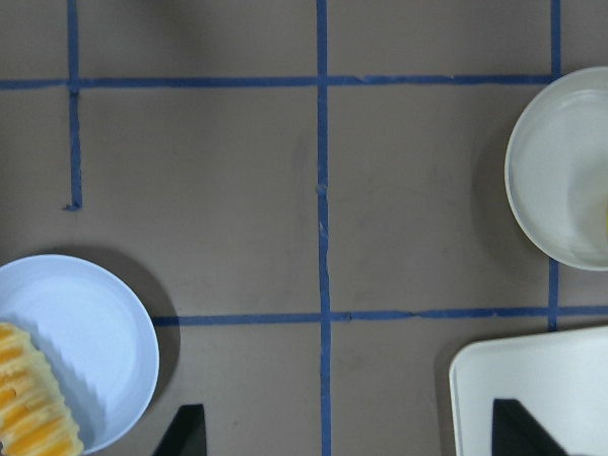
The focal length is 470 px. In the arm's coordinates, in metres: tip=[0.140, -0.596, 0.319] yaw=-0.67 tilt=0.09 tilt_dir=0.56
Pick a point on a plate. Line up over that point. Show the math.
Plate: pixel (90, 325)
Where the gripper would land: (314, 296)
Offset right in the image ≈ -0.226 m
Offset up in the image ≈ -0.024 m
Image right, in the arm's axes = (cos(yaw), sin(yaw)) = (cos(-0.67), sin(-0.67)) = (0.784, -0.621)
Image up, in the arm's axes = (-sin(yaw), cos(yaw)) = (0.621, 0.784)
Move = offset right × image right + offset up × image up = -0.226 × (0.784, -0.621) + (-0.024) × (0.621, 0.784) = (-0.192, 0.122) m
New position = tip + move = (0.140, -0.596) + (-0.192, 0.122) = (-0.052, -0.474) m
Length of the move = √((-0.192)² + 0.122²) = 0.227 m
Lined up before moving (within 0.02 m)? 0.227 ≥ 0.02, so no
